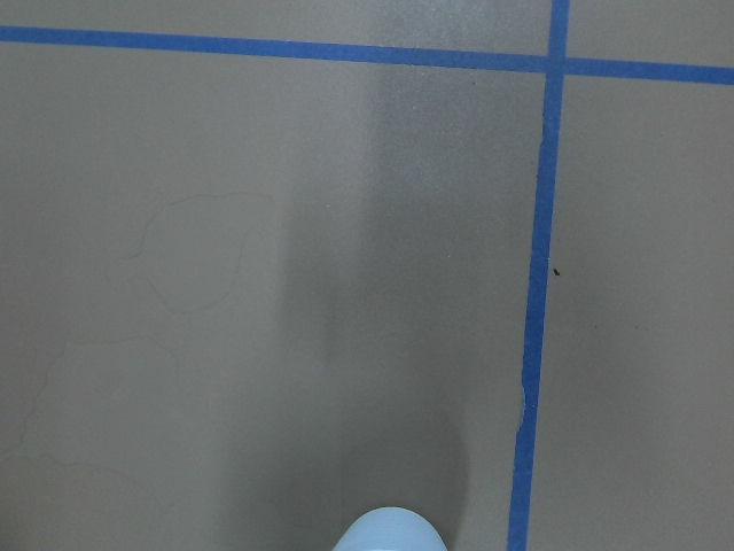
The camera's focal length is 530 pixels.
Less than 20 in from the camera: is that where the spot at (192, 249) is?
yes
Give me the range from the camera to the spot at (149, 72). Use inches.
12.7 in
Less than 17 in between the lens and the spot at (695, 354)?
yes
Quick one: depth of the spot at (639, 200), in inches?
11.5 in
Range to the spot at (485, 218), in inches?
11.7 in
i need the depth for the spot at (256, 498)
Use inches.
11.6 in
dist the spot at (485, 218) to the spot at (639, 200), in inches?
3.3 in
